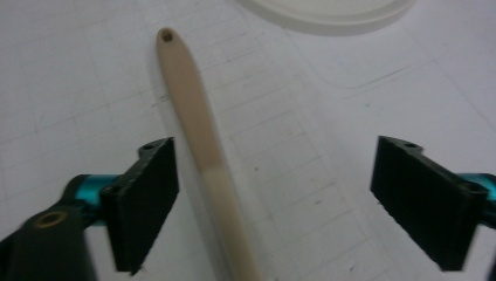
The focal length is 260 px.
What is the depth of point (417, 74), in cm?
20.3
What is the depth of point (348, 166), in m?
0.171
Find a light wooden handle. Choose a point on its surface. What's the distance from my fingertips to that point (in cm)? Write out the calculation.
Where the fingertips would meet: pixel (268, 154), depth ≈ 11.2 cm
Light wooden handle: pixel (179, 73), depth ≈ 17.1 cm
Ahead = object depth − fingertip depth = 17.1 − 11.2 = 5.9 cm
Right of the fingertips ≈ -5.5 cm
Down from the fingertips ≈ -5.2 cm
Total distance = √(ahead² + right² + down²) = √(5.9² + (-5.5)² + (-5.2)²) = 9.6 cm
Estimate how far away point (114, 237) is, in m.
0.066
